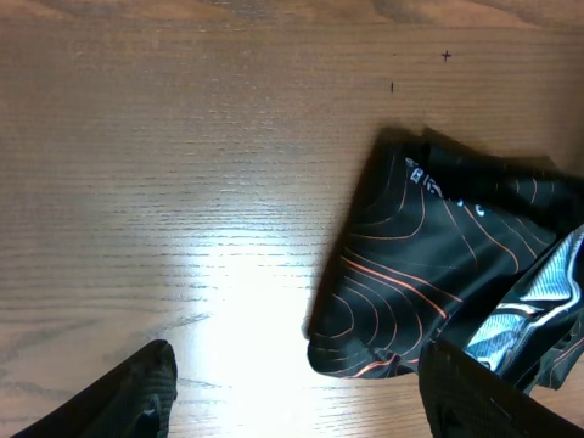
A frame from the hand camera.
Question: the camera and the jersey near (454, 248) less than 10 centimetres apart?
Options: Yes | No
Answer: No

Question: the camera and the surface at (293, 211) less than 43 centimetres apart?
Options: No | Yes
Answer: Yes

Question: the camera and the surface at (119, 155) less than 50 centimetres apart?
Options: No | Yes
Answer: Yes

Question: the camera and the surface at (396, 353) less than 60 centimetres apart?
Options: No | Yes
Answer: Yes

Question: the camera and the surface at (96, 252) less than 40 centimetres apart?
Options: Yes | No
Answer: Yes

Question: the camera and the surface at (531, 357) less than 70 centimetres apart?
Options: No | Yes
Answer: Yes

